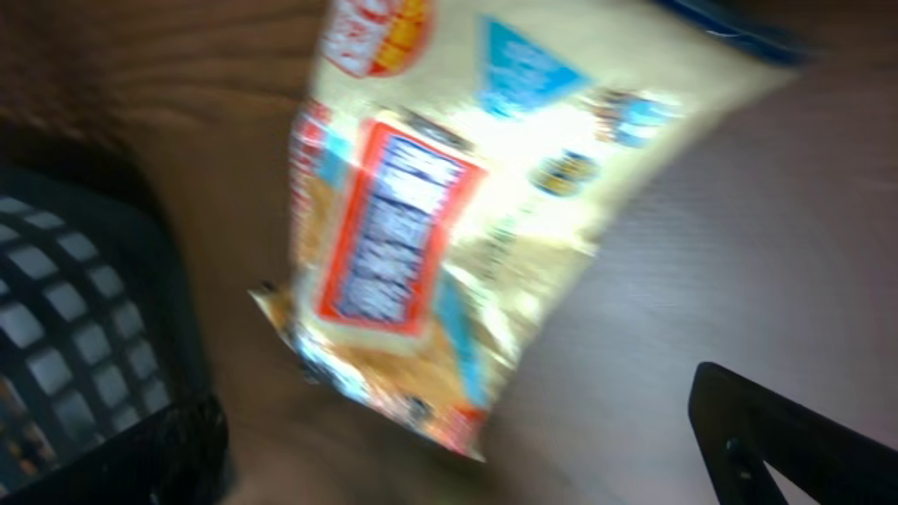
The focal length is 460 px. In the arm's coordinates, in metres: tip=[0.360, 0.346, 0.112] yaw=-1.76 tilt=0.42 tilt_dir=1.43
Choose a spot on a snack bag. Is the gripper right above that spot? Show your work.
Snack bag: at (500, 111)
Going straight down, the gripper lands at: (542, 254)
Error right in the picture ~ -0.013 m
Error up in the picture ~ 0.051 m
Picture right, in the arm's axes = (cos(yaw), sin(yaw)) = (cos(-1.76), sin(-1.76)) = (-0.188, -0.982)
Picture up, in the arm's axes = (-sin(yaw), cos(yaw)) = (0.982, -0.188)
Move = error right * picture right + error up * picture up = -0.013 * (-0.188, -0.982) + 0.051 * (0.982, -0.188) = (0.053, 0.003) m
Goal = tip + move = (0.360, 0.346) + (0.053, 0.003) = (0.413, 0.349) m
Length of the move = sqrt(0.053**2 + 0.003**2) = 0.053 m
Lined up (within 0.02 m)? 0.053 >= 0.02, so no
